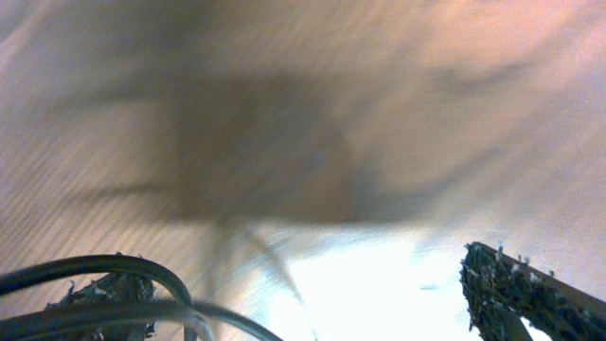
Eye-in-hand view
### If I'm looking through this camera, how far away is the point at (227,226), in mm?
163 mm.

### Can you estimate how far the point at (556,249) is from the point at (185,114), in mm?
203 mm.

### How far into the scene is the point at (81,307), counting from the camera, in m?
0.066 m.

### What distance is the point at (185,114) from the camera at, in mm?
166 mm.

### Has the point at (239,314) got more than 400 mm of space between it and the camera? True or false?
False.

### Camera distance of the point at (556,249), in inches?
6.0 in.

